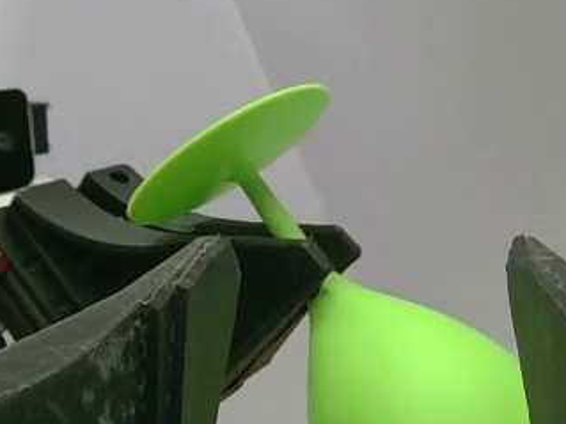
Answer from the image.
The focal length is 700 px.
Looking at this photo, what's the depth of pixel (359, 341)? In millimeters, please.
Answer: About 203mm.
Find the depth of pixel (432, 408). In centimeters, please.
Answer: I'd say 18.5cm.
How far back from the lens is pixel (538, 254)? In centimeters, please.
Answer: Around 12.0cm.
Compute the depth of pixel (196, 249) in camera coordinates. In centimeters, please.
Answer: It's about 13.9cm away.
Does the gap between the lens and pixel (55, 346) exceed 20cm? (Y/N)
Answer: N
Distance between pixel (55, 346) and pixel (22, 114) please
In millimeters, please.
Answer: Approximately 224mm.
